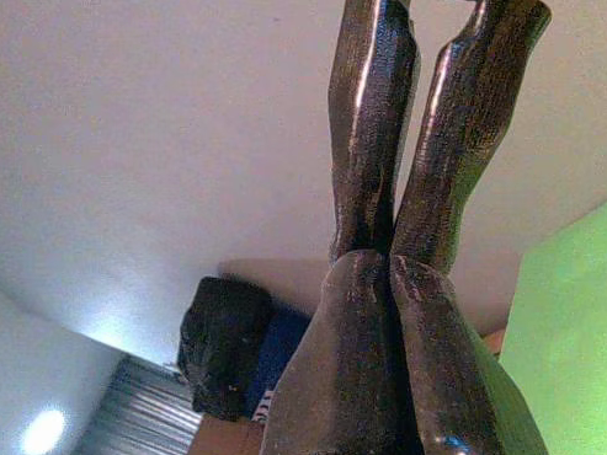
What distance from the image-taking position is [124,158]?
3.019 feet

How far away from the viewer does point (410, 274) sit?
0.083 meters

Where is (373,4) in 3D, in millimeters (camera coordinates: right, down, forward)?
(14, -46, 103)

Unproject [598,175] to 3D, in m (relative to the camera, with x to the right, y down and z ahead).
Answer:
(0.355, -0.063, 0.575)

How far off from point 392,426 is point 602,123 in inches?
22.41

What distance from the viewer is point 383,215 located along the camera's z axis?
9.8 centimetres

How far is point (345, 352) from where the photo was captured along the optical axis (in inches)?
2.50

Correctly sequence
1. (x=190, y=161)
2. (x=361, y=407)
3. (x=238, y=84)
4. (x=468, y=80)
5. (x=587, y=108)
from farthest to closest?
(x=190, y=161)
(x=238, y=84)
(x=587, y=108)
(x=468, y=80)
(x=361, y=407)

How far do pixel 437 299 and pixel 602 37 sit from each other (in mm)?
479

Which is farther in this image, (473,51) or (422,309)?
(473,51)

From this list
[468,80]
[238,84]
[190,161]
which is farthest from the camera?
[190,161]

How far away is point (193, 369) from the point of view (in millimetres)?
1222

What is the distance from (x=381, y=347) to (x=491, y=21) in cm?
7.4

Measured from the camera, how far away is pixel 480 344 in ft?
0.224

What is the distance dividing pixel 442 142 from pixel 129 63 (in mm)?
694

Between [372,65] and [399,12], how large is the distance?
0.014 meters

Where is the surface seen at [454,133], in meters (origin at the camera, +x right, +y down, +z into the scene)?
(0.029, -0.018, 0.095)

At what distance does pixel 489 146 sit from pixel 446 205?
1.6 centimetres

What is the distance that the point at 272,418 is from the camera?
0.206 ft

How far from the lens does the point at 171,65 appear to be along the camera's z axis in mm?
678

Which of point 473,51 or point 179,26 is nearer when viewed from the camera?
point 473,51

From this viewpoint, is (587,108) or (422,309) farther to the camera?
(587,108)

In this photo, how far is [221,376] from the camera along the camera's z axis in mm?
1174
